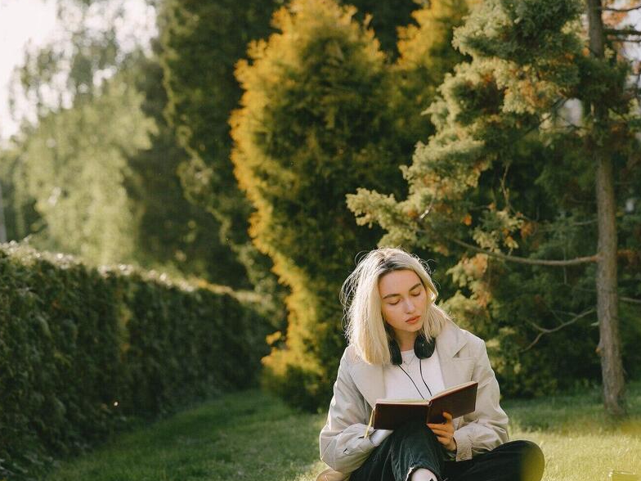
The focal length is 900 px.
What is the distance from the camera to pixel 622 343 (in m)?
10.6

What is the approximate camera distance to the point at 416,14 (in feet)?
39.2

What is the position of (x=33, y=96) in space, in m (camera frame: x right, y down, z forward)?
(-8.51, -4.29, 27.18)

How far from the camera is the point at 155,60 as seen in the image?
1082 inches

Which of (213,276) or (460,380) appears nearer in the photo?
(460,380)

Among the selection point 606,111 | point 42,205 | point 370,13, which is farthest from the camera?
point 42,205

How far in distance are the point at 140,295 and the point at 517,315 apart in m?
5.69

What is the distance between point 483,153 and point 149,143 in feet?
69.4

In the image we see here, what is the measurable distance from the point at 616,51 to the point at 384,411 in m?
5.62

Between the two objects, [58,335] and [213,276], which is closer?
[58,335]

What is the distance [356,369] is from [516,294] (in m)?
4.18

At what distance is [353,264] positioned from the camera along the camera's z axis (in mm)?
11505

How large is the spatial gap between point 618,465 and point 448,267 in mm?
5139

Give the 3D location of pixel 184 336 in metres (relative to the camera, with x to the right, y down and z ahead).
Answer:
(-2.24, 1.59, 14.91)

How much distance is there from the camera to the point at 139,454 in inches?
355

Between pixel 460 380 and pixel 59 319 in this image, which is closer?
pixel 460 380

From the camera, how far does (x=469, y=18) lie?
25.8 ft

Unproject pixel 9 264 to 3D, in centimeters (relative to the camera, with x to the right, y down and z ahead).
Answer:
(-273, 21, 802)

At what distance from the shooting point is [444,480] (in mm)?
4690

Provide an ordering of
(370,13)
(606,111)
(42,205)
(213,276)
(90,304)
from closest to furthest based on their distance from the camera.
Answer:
1. (606,111)
2. (90,304)
3. (370,13)
4. (213,276)
5. (42,205)

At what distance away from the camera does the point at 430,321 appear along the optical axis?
5172mm

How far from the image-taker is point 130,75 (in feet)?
89.9

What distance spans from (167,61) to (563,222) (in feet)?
45.7
